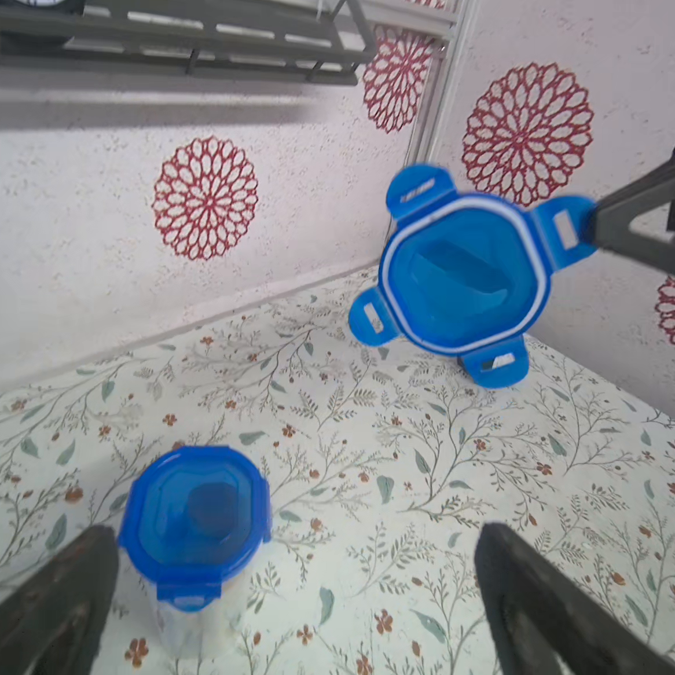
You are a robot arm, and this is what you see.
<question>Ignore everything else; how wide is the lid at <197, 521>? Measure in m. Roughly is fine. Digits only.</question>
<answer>0.09</answer>
